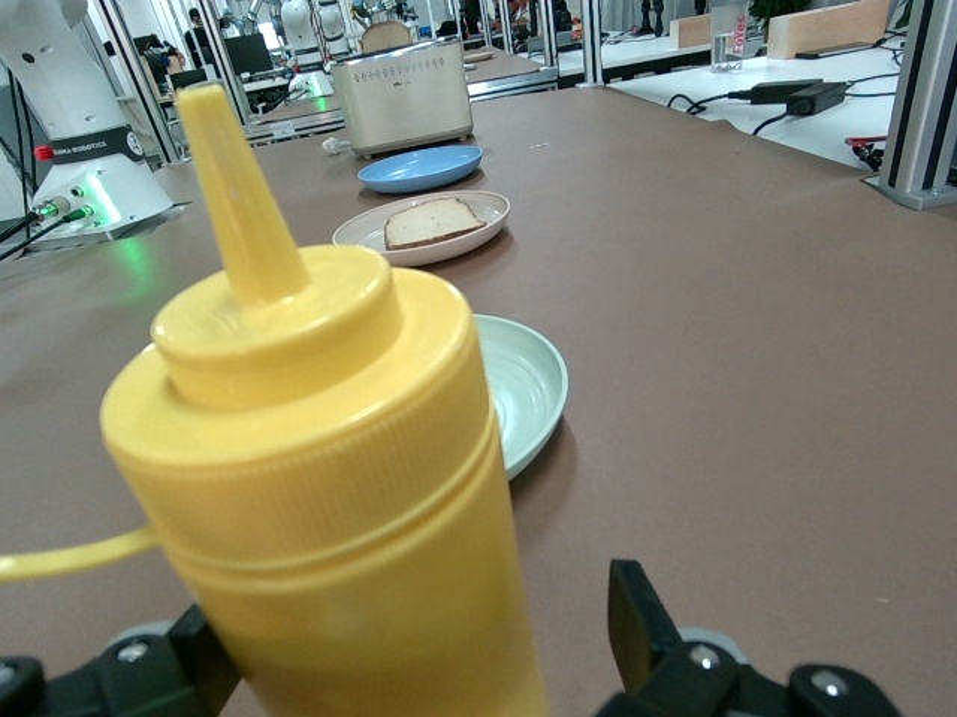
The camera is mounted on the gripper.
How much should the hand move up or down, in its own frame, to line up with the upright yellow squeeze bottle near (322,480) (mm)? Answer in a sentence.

According to the wrist camera, the upright yellow squeeze bottle near (322,480) sits relative to the claw's center line at 54 mm up.

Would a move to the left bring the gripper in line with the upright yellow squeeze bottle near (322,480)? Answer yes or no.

yes

